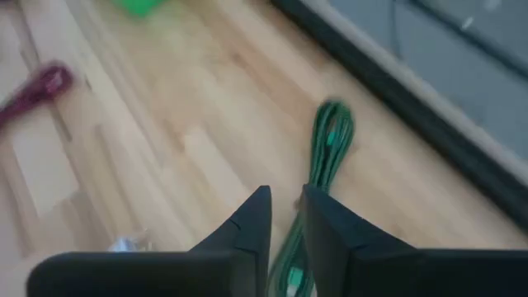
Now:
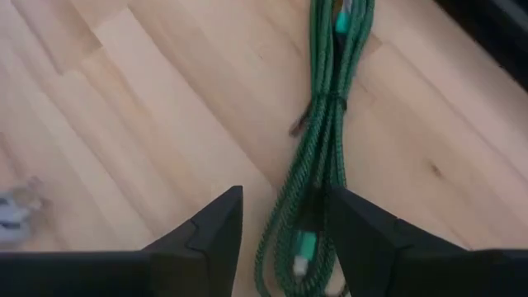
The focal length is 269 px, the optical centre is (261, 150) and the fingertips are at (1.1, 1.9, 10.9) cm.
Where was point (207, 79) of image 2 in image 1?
[249, 173]
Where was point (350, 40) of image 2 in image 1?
[334, 150]
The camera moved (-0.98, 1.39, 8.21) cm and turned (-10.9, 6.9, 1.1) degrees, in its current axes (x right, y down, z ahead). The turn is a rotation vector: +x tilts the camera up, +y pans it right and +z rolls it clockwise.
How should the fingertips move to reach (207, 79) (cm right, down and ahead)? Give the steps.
In image 1: (249, 173)
Lens distortion: small
With the camera's turn undone = (249, 173) rotated by (10.9, -6.9, -1.1) degrees = (216, 122)
Disparity in y = 122 − 79 = 43 px
Pixels from centre = 122 − 150 = -28 px
Depth = (focal length × move down − pixels from centre × move ahead) ÷ disparity = (269 × 1.39 − (-28) × 8.21) ÷ 43 = (373.91 − (-229.88)) ÷ 43 = 603.79 ÷ 43 = 14.0 cm
Right of the camera = (x − centre x) × depth ÷ focal length = (207 − 261) × 14.0 ÷ 269 = -2.8 cm
Down from the camera = (y − centre y) × depth ÷ focal length = (79 − 150) × 14.0 ÷ 269 = -3.7 cm
From the fingertips = (right, down, depth) − fingertips = (-2.8, -3.7, 14.0) − (1.1, 1.9, 10.9) = (-3.9, -5.6, 3.1) cm
Between the fingers? no
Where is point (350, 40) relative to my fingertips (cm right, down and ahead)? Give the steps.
In image 1: (334, 150)
Lens distortion: small
With the camera's turn undone = (334, 150) rotated by (10.9, -6.9, -1.1) degrees = (301, 98)
Disparity in y = 98 − 40 = 58 px
Pixels from centre = 98 − 150 = -52 px
Depth = (focal length × move down − pixels from centre × move ahead) ÷ disparity = (269 × 1.39 − (-52) × 8.21) ÷ 58 = (373.91 − (-426.92)) ÷ 58 = 800.83 ÷ 58 = 13.8 cm
Right of the camera = (x − centre x) × depth ÷ focal length = (350 − 261) × 13.8 ÷ 269 = 4.6 cm
Down from the camera = (y − centre y) × depth ÷ focal length = (40 − 150) × 13.8 ÷ 269 = -5.6 cm
From the fingertips = (right, down, depth) − fingertips = (4.6, -5.6, 13.8) − (1.1, 1.9, 10.9) = (3.5, -7.5, 2.9) cm
Between the fingers? no
